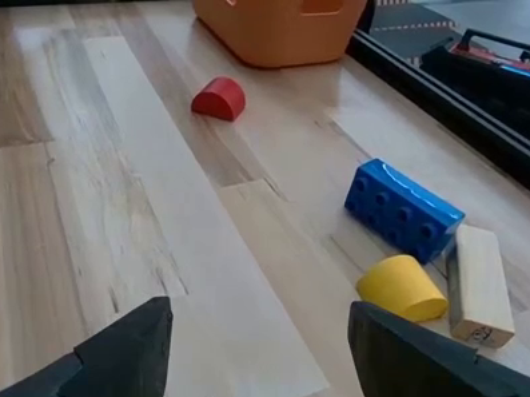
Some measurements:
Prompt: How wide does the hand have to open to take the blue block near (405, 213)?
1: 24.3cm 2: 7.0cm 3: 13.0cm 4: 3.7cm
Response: 4

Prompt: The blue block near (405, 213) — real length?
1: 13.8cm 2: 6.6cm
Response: 2

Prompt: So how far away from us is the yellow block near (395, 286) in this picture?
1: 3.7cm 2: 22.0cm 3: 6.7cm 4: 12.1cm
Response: 2

